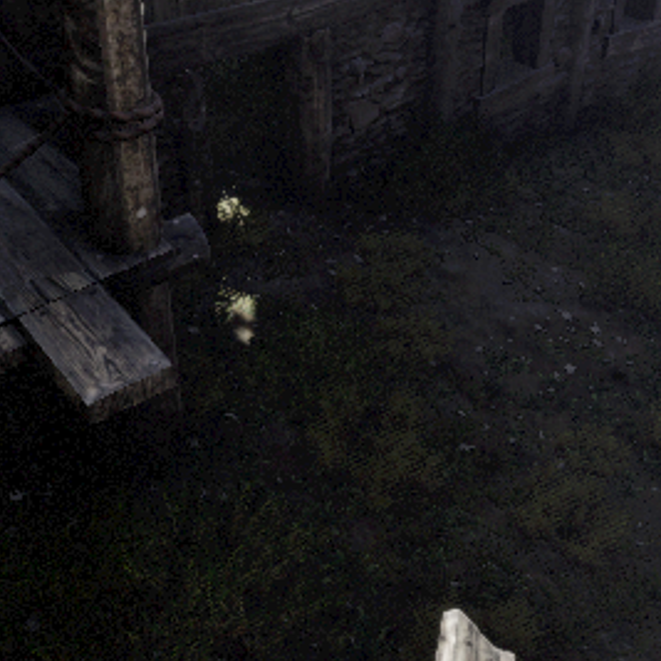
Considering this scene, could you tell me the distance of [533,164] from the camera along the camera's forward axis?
33.5ft

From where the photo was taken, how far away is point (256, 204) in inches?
335

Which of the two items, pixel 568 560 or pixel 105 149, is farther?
pixel 568 560

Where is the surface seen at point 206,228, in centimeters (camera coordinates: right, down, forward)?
(-124, -96, 763)

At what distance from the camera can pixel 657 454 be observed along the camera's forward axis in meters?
6.61

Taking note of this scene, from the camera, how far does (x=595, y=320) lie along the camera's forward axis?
26.1 feet

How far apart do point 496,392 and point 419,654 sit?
2.81 m

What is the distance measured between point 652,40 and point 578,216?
3911 mm

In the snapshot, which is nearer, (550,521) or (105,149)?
(105,149)

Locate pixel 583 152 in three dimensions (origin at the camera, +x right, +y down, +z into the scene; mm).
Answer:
(3158, -2246, 10884)

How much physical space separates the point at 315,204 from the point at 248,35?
211 centimetres

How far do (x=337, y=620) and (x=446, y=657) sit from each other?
1919mm

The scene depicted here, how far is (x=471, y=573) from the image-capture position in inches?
208

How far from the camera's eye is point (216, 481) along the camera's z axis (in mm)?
5483

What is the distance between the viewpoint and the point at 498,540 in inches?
214

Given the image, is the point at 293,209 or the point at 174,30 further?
the point at 293,209

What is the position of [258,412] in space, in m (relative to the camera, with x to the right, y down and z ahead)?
(-0.59, 0.65, 6.10)

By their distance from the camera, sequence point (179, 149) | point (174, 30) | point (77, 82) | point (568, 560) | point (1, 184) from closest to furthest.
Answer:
point (77, 82) → point (1, 184) → point (568, 560) → point (174, 30) → point (179, 149)

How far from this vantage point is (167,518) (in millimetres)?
5141

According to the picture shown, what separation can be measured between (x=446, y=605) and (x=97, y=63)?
3.62 m

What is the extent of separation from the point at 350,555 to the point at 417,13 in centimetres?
566

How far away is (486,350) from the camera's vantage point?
728 cm

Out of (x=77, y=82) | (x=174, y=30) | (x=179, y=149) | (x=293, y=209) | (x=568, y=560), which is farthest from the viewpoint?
(x=293, y=209)
